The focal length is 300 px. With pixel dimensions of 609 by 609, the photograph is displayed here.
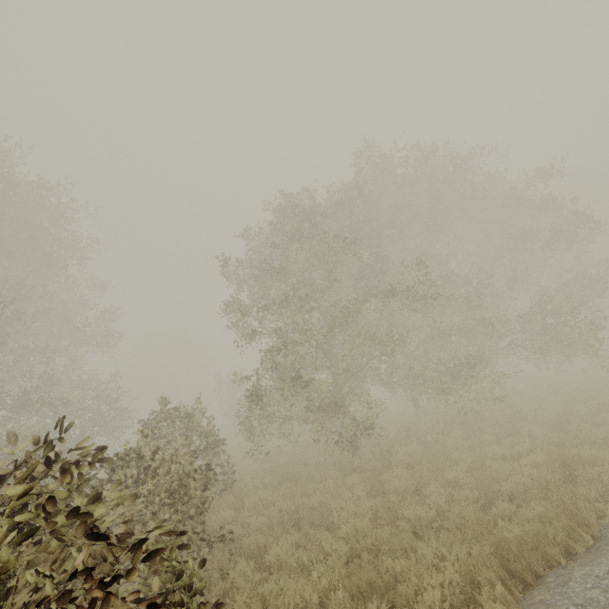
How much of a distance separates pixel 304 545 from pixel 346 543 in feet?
3.38

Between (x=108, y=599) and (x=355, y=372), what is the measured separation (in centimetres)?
1191

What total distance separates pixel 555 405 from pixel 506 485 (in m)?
7.68

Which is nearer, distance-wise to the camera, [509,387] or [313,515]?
[313,515]

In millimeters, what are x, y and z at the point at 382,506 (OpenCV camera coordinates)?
(1847, 4817, 7254)

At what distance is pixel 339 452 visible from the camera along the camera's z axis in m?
11.6

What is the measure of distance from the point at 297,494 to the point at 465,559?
187 inches

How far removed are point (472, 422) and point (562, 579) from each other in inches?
370

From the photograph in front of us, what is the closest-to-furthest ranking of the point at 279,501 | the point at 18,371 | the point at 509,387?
the point at 279,501 < the point at 18,371 < the point at 509,387

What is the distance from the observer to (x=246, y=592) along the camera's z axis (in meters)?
5.12

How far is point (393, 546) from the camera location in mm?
6000

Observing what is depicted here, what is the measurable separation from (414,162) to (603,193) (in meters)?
25.6

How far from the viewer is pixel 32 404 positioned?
42.0 ft

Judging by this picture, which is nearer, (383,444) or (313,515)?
(313,515)

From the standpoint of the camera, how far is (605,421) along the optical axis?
978 cm

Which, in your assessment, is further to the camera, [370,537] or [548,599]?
[370,537]

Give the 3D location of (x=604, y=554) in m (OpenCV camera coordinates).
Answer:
(4.03, 3.35, 4.09)

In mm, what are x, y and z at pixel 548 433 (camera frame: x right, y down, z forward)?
(8059, 4258, 10055)

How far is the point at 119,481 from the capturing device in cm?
356

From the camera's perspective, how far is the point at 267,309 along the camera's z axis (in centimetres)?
1063

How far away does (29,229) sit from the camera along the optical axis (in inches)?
635

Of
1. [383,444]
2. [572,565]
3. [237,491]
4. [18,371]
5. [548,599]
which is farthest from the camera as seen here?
[18,371]

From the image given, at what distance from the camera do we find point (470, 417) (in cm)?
1318
